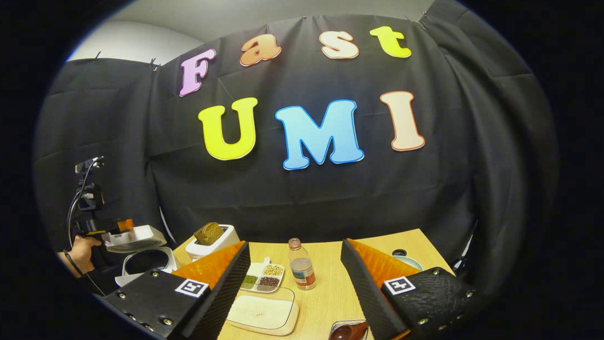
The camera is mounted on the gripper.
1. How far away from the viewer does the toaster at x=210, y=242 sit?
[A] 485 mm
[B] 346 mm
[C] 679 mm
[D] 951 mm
A
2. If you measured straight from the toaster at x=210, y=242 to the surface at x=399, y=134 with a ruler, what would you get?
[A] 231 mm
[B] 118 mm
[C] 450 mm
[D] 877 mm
D
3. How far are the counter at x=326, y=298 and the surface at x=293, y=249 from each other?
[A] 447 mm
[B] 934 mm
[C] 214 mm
C
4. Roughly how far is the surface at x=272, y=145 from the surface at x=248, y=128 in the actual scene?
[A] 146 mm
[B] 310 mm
A
